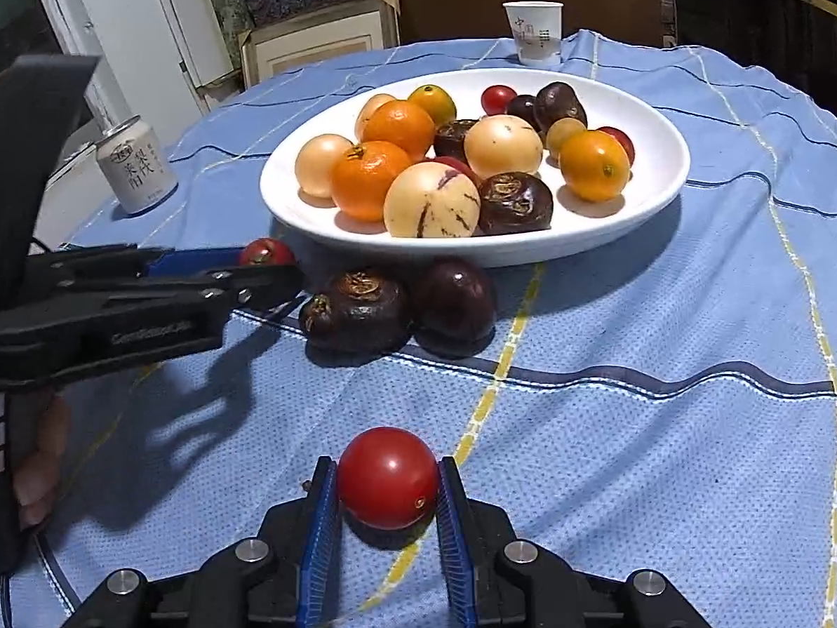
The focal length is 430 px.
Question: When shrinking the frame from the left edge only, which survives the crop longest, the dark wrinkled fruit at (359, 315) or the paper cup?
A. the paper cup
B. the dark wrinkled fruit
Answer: A. the paper cup

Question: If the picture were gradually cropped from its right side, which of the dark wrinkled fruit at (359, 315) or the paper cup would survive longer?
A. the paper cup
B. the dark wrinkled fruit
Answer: B. the dark wrinkled fruit

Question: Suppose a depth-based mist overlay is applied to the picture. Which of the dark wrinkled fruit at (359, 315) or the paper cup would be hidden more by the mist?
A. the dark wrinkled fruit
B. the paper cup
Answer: B. the paper cup

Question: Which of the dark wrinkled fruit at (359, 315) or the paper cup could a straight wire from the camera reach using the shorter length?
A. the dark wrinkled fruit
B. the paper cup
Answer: A. the dark wrinkled fruit

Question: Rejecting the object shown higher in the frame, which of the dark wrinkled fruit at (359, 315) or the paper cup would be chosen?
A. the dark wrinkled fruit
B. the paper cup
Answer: A. the dark wrinkled fruit

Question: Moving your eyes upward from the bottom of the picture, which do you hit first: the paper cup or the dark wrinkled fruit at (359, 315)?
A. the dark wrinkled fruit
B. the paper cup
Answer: A. the dark wrinkled fruit

